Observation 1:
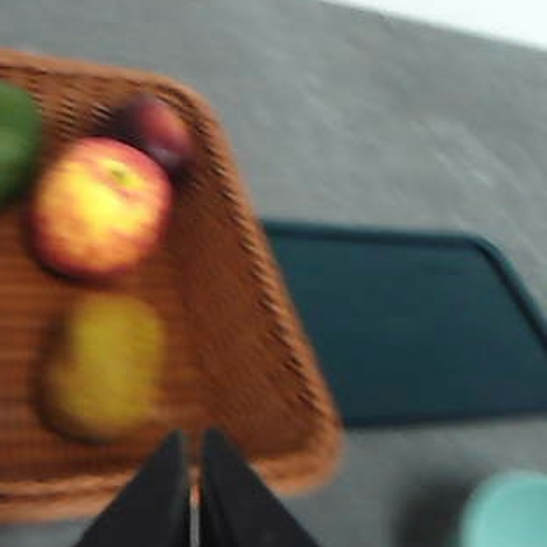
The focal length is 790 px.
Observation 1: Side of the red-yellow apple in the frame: left.
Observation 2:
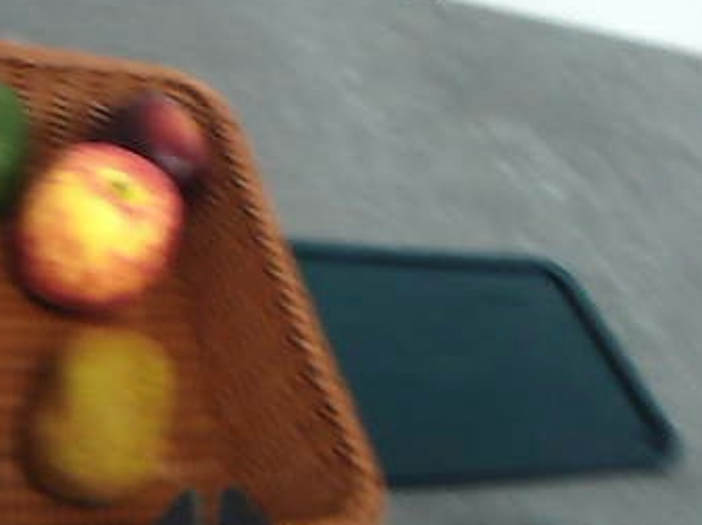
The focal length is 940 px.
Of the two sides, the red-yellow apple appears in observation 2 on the left.
